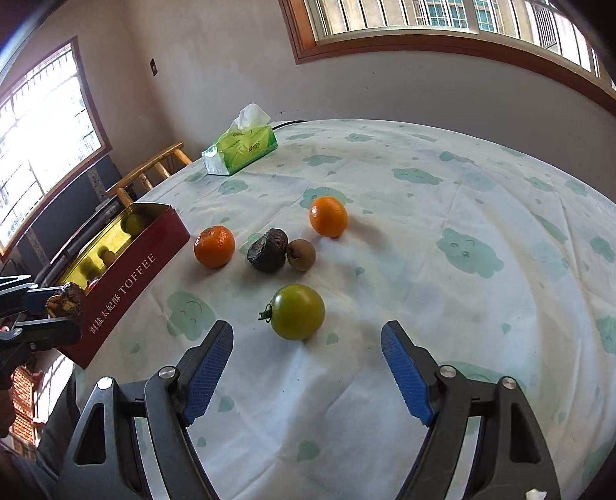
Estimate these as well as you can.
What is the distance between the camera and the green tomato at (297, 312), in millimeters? 137
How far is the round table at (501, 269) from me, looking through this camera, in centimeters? 14.7
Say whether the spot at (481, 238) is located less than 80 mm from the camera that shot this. no
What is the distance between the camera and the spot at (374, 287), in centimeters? 17.0
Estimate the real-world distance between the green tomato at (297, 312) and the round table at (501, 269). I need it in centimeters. 16.8
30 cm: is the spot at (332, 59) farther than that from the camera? yes
